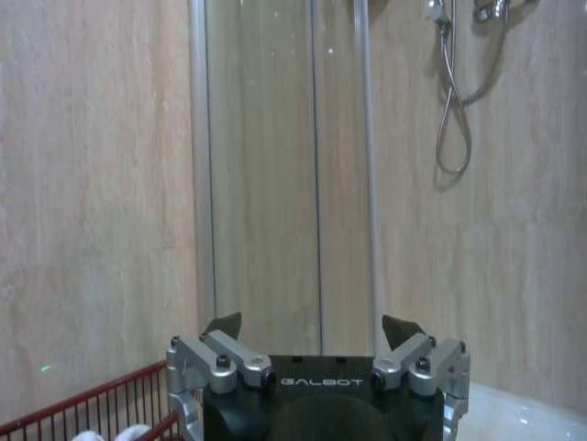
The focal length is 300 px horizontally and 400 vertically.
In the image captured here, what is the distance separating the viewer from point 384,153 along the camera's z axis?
1310mm

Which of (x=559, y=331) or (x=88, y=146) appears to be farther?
(x=559, y=331)

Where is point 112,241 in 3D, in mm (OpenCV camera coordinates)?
(-402, 33, 637)

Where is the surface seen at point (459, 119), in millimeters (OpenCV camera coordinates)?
(603, -286, 1131)

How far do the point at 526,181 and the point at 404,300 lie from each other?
1.756ft

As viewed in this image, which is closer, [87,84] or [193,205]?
[87,84]

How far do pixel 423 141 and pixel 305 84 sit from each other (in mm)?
843

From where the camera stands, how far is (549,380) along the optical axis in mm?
960

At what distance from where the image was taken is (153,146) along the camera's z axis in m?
0.705

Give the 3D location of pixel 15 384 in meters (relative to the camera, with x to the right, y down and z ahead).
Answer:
(-0.503, 0.217, 0.525)

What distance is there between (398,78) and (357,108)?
0.874 m

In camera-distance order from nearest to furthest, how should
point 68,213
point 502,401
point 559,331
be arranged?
1. point 68,213
2. point 559,331
3. point 502,401

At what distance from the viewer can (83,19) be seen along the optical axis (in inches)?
24.13

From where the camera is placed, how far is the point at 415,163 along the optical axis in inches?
48.38

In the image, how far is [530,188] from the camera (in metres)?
0.995

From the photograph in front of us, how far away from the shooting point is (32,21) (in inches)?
21.89

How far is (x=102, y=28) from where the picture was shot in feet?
2.085

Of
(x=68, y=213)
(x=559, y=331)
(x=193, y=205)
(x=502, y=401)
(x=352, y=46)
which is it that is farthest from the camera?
(x=502, y=401)

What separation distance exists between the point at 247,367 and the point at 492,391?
48.62 inches

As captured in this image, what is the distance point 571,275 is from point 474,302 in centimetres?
27.9

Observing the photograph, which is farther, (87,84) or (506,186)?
(506,186)

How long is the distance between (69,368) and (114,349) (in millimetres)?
78

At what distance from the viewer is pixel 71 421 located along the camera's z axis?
0.570 metres
